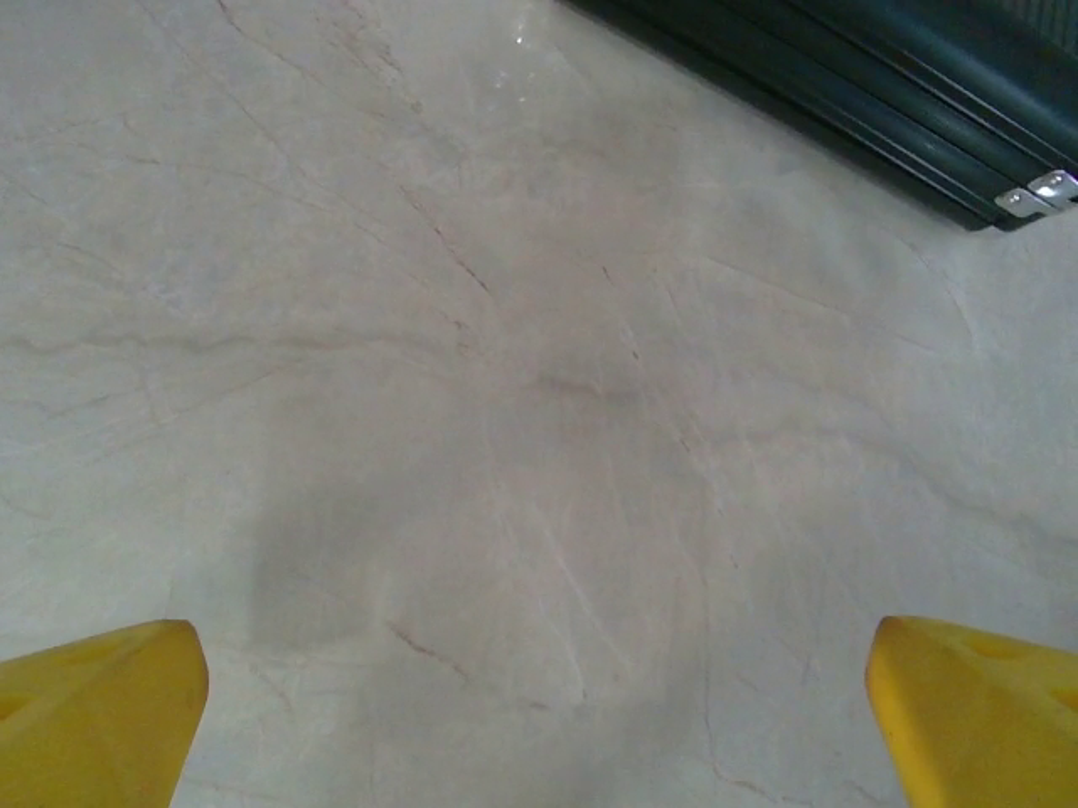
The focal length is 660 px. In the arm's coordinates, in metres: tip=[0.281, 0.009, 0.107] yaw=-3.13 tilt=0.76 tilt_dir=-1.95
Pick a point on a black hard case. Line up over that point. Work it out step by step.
Black hard case: at (876, 86)
Spot straight below the gripper: (417, 613)
Error right in the picture ≈ 0.129 m
Error up in the picture ≈ 0.158 m
Picture right, in the arm's axes = (cos(yaw), sin(yaw)) = (cos(-3.13), sin(-3.13)) = (-1.000, -0.012)
Picture up, in the arm's axes = (-sin(yaw), cos(yaw)) = (0.012, -1.000)
Move = error right × picture right + error up × picture up = 0.129 × (-1.000, -0.012) + 0.158 × (0.012, -1.000) = (-0.127, -0.160) m
Goal = tip + move = (0.281, 0.009) + (-0.127, -0.160) = (0.154, -0.151) m
Distance to move = √((-0.127)² + (-0.160)²) = 0.204 m
Lined up to begin with (within 0.02 m)? 0.204 ≥ 0.02, so no
